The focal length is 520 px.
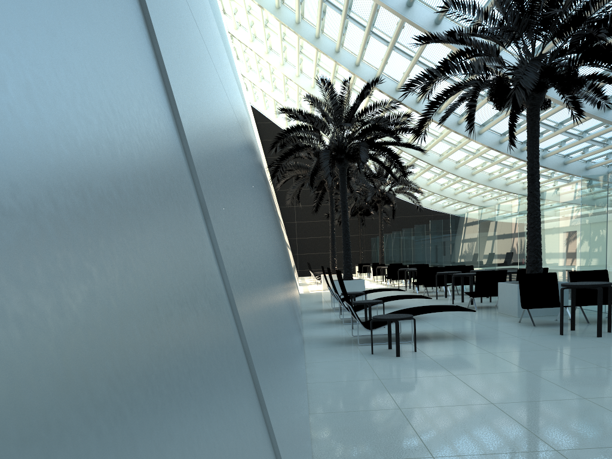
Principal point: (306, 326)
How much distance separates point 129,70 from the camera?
1337 mm

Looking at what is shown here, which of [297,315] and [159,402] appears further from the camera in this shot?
[297,315]

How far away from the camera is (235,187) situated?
134 inches

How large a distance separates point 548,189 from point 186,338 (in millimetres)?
29657

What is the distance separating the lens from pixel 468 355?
6.78m

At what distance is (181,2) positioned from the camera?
10.6ft

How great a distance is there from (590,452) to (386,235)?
29.9 m

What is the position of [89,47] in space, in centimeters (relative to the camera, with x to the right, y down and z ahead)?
(-43, -55, 103)

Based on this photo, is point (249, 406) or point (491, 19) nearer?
point (249, 406)

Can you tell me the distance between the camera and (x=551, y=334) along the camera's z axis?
7997 mm

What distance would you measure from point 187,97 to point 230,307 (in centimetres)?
96

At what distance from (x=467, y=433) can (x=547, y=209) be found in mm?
10184

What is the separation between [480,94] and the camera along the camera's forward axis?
60.5 ft

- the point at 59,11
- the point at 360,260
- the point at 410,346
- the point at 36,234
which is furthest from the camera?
the point at 360,260

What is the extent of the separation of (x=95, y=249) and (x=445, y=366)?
229 inches

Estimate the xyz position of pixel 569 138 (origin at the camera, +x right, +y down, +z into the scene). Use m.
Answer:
(10.01, -7.13, 19.81)

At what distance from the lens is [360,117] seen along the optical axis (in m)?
15.7

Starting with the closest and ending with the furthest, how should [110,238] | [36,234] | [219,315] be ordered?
[36,234], [110,238], [219,315]

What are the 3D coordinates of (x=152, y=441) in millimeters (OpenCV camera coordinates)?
(-230, 173, 783)

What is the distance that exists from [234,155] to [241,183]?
0.89ft

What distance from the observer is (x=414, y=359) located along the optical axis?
6.69 meters

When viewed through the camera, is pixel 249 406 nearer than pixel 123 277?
No

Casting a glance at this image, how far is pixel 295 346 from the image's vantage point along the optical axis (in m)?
5.51
